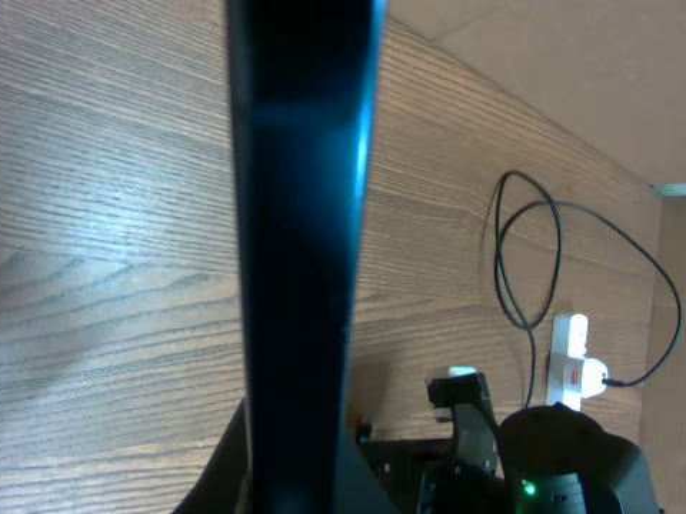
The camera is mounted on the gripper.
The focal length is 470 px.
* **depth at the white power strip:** 605 mm.
